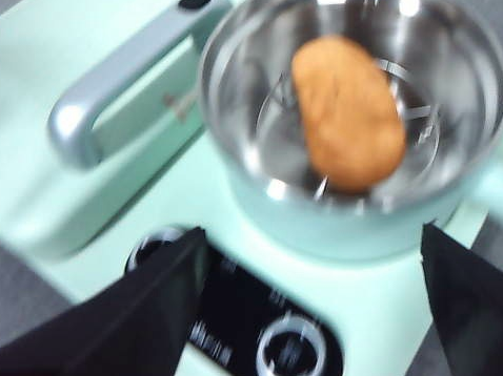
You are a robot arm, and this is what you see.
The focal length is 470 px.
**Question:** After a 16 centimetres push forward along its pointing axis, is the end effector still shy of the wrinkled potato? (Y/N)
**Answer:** N

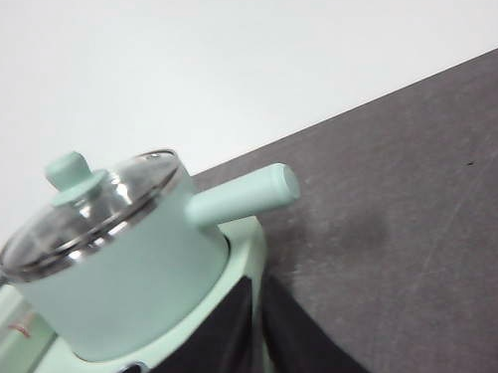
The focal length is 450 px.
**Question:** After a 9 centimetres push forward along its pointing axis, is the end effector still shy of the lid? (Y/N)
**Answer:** Y

